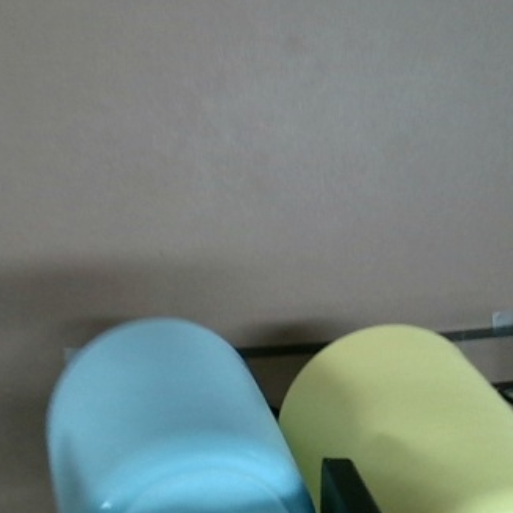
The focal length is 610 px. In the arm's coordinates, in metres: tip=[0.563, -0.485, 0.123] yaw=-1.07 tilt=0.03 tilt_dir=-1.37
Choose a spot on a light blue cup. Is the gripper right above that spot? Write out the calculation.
Light blue cup: pixel (185, 509)
Spot straight below the gripper: (144, 472)
Offset right in the image ≈ 0.011 m
Offset up in the image ≈ 0.002 m
Image right, in the arm's axes = (cos(yaw), sin(yaw)) = (cos(-1.07), sin(-1.07)) = (0.480, -0.877)
Image up, in the arm's axes = (-sin(yaw), cos(yaw)) = (0.877, 0.480)
Move = offset right * image right + offset up * image up = 0.011 * (0.480, -0.877) + 0.002 * (0.877, 0.480) = (0.007, -0.009) m
Target = tip + move = (0.563, -0.485) + (0.007, -0.009) = (0.570, -0.494) m
Distance to move = sqrt(0.007^2 + (-0.009)^2) = 0.011 m
Lined up (within 0.02 m)? 0.011 < 0.02, so yes
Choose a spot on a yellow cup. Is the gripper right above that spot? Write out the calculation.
Yellow cup: pixel (391, 399)
Spot straight below the gripper: (144, 472)
Offset right in the image ≈ 0.070 m
Offset up in the image ≈ 0.016 m
Image right, in the arm's axes = (cos(yaw), sin(yaw)) = (cos(-1.07), sin(-1.07)) = (0.480, -0.877)
Image up, in the arm's axes = (-sin(yaw), cos(yaw)) = (0.877, 0.480)
Move = offset right * image right + offset up * image up = 0.070 * (0.480, -0.877) + 0.016 * (0.877, 0.480) = (0.048, -0.054) m
Target = tip + move = (0.563, -0.485) + (0.048, -0.054) = (0.611, -0.539) m
Distance to move = sqrt(0.048^2 + (-0.054)^2) = 0.072 m
Lined up (within 0.02 m)? 0.072 >= 0.02, so no
